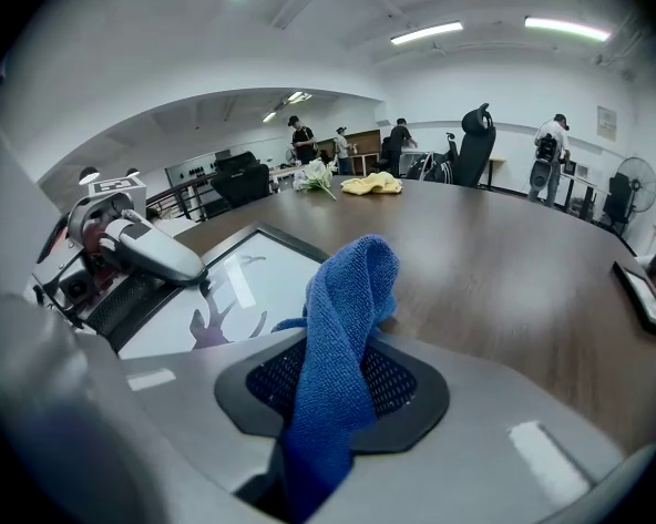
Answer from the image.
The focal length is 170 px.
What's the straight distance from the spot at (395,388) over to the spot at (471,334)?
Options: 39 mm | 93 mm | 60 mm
93 mm
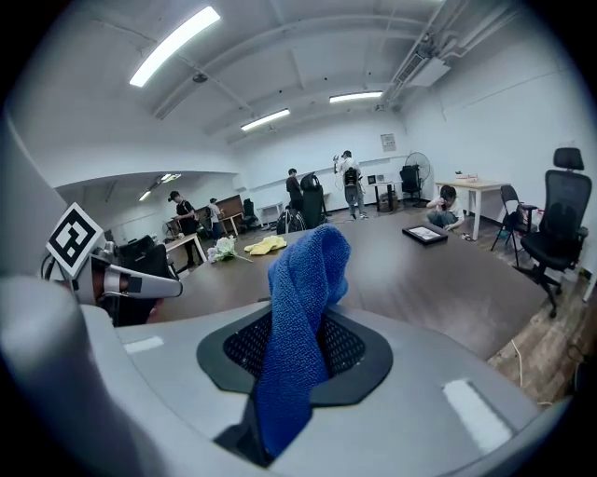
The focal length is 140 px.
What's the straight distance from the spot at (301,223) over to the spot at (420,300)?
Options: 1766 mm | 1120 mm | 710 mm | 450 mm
1120 mm
